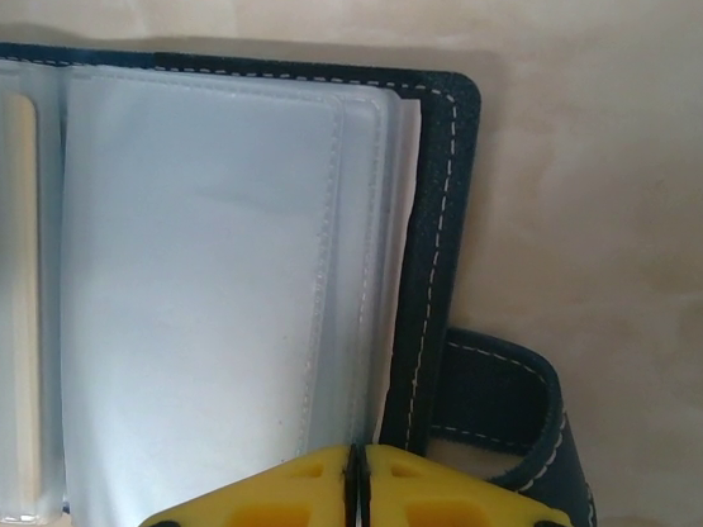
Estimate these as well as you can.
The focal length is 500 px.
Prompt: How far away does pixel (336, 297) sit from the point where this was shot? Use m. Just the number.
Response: 0.082

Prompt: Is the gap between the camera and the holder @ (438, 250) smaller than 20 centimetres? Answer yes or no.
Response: Yes

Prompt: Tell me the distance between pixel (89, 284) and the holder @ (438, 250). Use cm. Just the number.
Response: 6.6

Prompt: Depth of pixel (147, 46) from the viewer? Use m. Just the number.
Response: 0.097

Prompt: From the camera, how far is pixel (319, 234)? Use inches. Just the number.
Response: 3.2

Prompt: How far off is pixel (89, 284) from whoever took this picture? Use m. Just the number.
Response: 0.095

